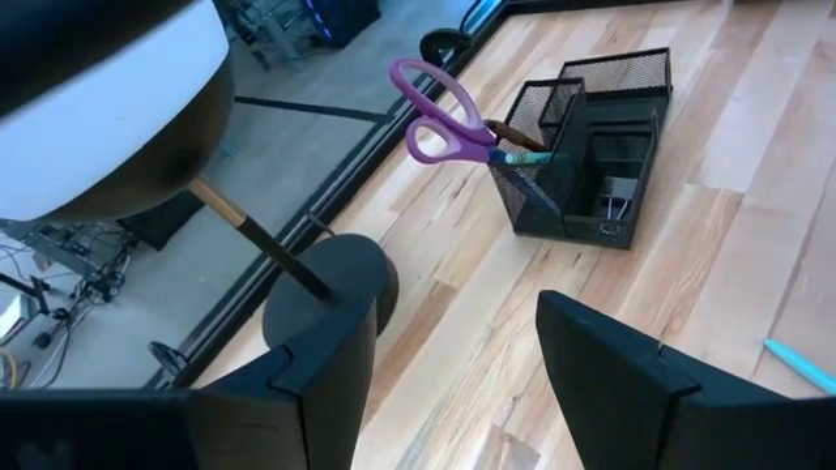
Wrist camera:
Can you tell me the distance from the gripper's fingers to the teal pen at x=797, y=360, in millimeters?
268 millimeters
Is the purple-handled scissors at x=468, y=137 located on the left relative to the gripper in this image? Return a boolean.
False
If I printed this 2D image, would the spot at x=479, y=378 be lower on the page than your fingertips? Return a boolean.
True
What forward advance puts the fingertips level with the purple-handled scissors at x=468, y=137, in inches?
9.3 inches
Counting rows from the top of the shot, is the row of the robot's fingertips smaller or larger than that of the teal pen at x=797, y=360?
Smaller
